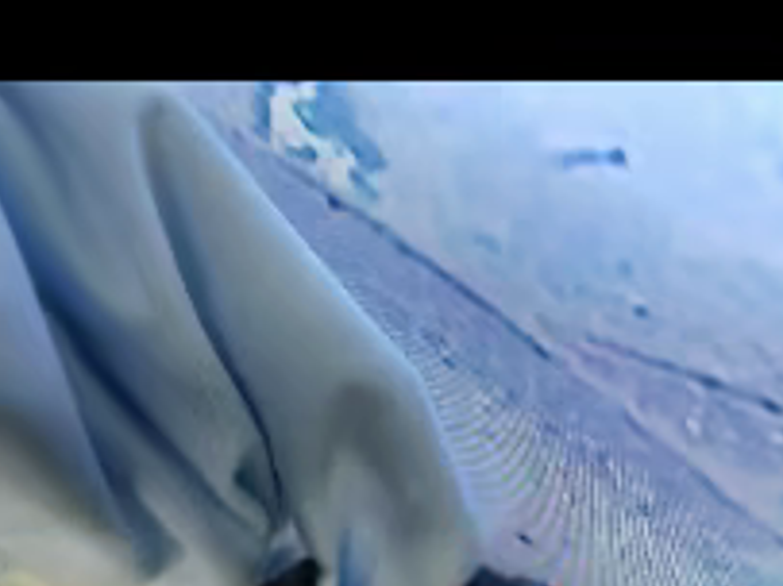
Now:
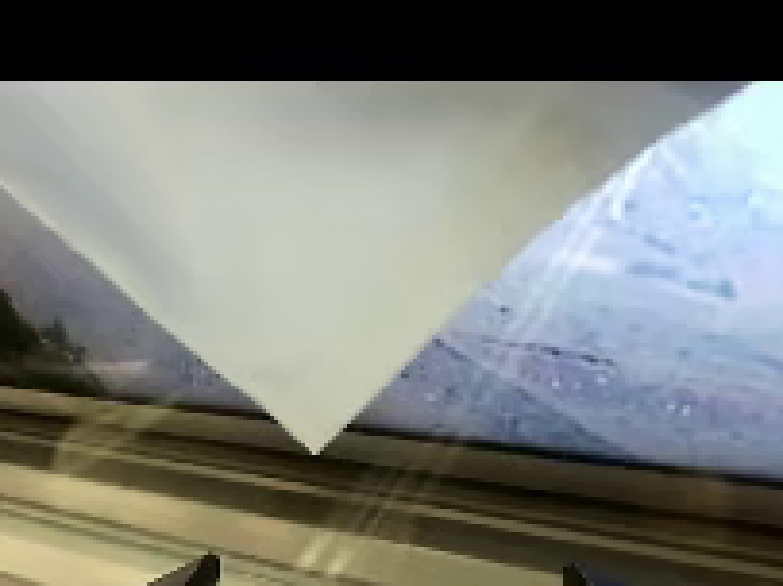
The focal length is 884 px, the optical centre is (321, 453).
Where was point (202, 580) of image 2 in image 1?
on the gripper
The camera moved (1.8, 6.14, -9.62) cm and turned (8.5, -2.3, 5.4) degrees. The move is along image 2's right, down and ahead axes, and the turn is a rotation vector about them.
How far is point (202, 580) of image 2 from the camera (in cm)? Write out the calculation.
In image 1: it moves with the camera, so can't triangulate
Estimated depth: about 15.5 cm
